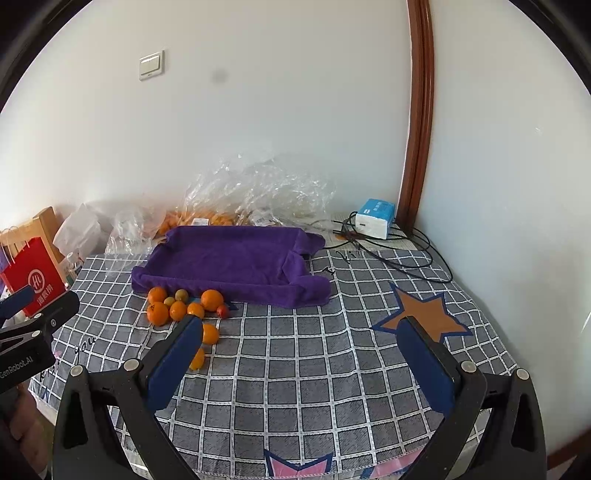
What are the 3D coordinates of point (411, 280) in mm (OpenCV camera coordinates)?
(237, 61, 442)

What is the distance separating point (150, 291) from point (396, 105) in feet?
2.61

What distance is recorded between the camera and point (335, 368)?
0.28 m

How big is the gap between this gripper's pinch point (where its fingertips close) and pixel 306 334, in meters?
0.23

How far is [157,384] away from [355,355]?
0.929 feet

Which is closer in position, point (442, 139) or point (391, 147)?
point (442, 139)

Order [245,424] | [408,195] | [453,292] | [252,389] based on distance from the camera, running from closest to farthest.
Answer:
[245,424]
[252,389]
[453,292]
[408,195]

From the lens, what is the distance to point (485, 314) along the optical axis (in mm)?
376

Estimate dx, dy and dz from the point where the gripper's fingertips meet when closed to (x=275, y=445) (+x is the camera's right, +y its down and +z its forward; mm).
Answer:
(-30, 192, 66)

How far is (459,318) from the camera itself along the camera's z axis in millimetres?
338

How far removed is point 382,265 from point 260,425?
398mm

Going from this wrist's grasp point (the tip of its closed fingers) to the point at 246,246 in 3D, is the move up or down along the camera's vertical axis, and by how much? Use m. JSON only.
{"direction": "up", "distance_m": 0.048}

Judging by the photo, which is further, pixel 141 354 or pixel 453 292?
pixel 453 292

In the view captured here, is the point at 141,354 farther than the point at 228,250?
No

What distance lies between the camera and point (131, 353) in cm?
26.8

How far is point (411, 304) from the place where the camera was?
0.38 m

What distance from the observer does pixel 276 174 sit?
0.60 m

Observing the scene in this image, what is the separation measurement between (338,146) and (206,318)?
22.06 inches

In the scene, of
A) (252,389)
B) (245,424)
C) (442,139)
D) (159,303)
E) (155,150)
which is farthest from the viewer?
(155,150)

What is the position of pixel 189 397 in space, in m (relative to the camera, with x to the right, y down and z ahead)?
(-0.149, 0.196, 0.235)

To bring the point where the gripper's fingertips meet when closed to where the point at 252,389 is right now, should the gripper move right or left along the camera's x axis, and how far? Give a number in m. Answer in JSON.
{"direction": "left", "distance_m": 0.063}

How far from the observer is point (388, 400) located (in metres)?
0.24

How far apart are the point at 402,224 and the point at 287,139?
1.498 feet

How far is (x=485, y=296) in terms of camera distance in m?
0.38

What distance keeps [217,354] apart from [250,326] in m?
0.07

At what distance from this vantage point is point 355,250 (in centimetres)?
53.4

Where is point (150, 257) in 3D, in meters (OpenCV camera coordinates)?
(-0.331, 0.012, 0.429)
